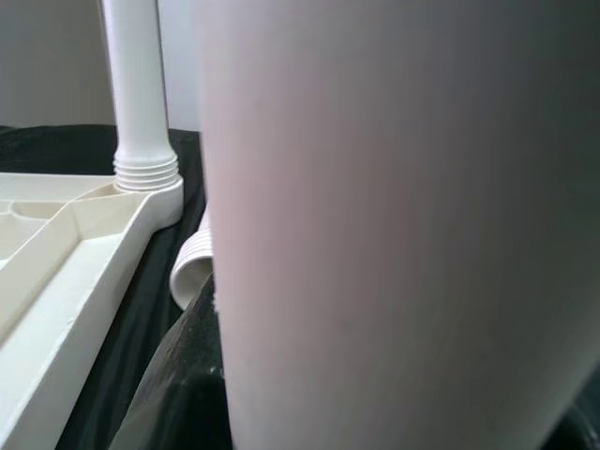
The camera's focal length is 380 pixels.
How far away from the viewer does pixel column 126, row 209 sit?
28.5 centimeters
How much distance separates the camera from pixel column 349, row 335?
6.1 centimeters
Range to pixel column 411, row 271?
5.6 centimeters
